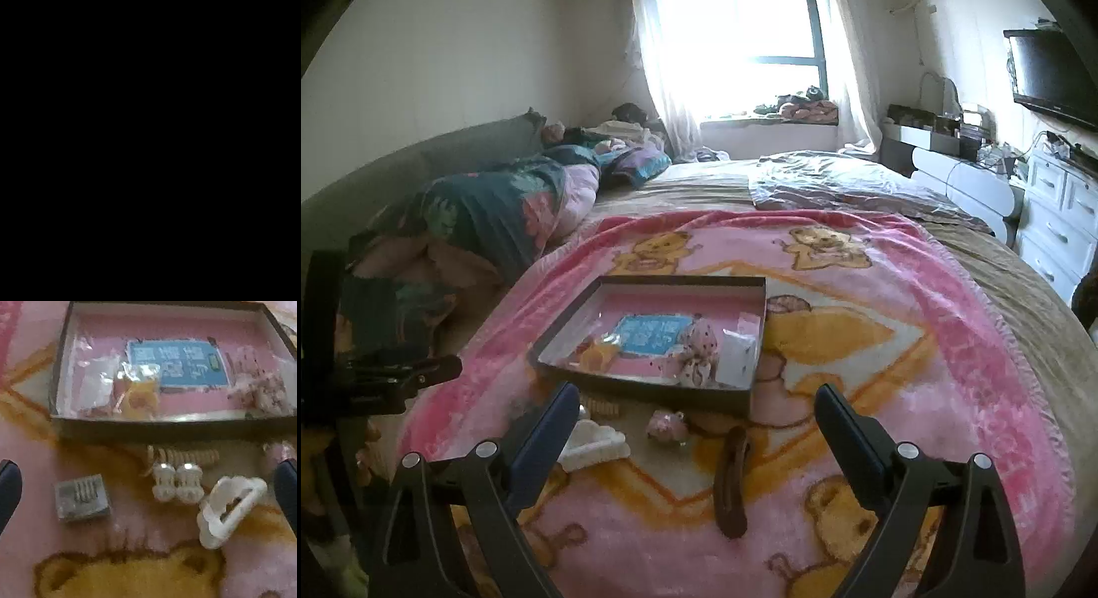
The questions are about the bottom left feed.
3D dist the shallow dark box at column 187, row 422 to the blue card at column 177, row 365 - 11.7 cm
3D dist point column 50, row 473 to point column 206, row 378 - 21.4 cm
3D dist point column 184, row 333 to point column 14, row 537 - 33.8 cm
